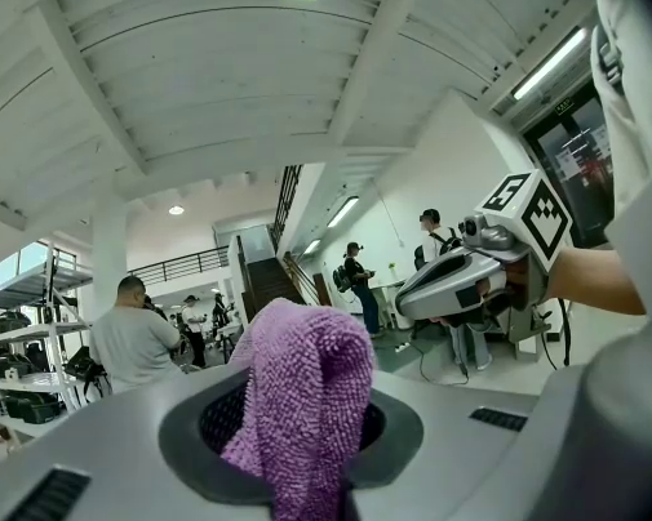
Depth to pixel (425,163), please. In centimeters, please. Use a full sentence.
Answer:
Pixel (425,163) sits 238.0 centimeters from the camera.
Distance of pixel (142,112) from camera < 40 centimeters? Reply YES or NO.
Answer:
NO
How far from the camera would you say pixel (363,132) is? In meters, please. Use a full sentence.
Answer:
Relative to the camera, pixel (363,132) sits at a depth of 2.091 meters.
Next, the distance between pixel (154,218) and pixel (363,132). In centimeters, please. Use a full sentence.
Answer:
The actual distance between pixel (154,218) and pixel (363,132) is close to 729.4 centimeters.
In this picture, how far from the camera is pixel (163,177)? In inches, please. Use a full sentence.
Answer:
In camera coordinates, pixel (163,177) has a depth of 51.2 inches.
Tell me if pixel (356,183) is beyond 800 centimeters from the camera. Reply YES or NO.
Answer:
NO
